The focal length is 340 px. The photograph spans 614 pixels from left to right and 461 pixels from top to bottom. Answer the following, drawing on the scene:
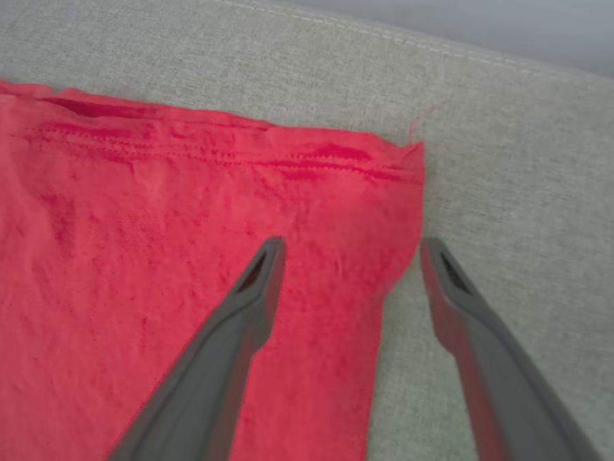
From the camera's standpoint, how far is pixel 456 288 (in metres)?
0.083

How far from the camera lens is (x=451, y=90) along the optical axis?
0.566 feet

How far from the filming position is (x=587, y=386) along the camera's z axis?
130 millimetres

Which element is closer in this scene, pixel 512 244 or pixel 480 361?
pixel 480 361

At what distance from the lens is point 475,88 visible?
0.559 feet

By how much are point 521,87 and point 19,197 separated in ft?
0.869

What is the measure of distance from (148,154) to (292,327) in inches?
4.45

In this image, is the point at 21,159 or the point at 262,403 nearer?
the point at 262,403

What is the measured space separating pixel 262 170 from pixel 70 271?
0.104m

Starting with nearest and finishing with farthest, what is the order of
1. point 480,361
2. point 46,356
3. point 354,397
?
point 480,361 < point 354,397 < point 46,356

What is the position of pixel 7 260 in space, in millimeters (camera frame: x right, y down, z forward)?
(-148, 15, 177)

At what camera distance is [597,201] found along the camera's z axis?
0.486 ft

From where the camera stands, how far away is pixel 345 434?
5.46 inches

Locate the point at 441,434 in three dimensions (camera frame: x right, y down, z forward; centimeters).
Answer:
(5.6, 8.5, 13.4)

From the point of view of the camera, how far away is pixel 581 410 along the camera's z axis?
12.8 centimetres

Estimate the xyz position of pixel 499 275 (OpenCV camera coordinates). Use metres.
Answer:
(0.089, 0.021, 0.148)

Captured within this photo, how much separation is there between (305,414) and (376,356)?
0.038 m

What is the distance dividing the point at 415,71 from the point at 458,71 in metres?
0.023

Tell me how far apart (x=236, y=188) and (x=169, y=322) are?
70mm

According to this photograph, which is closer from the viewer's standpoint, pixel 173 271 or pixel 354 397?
pixel 354 397

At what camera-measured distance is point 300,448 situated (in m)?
0.141

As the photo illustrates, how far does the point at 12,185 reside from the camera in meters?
0.182

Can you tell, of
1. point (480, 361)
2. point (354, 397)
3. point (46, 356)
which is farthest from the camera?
point (46, 356)
